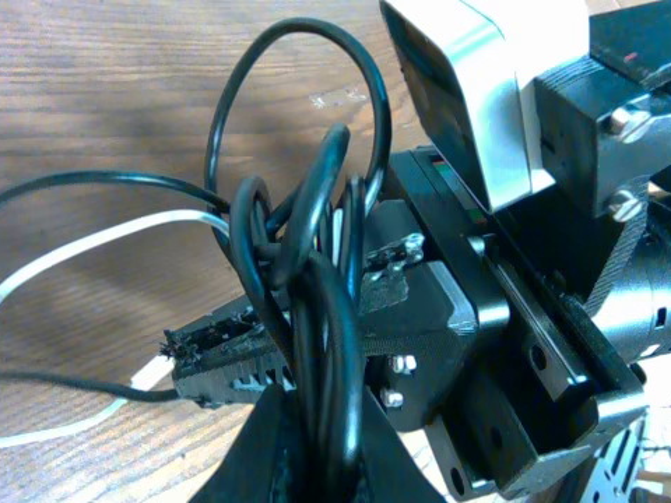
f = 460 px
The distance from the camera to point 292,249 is 3.3 inches.
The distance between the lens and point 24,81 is 10.7 inches.
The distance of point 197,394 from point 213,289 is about 6.7 inches.
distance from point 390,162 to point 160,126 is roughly 8.9 inches
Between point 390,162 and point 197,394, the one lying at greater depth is point 390,162.
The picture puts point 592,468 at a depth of 16.6 inches.
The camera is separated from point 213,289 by 11.6 inches.
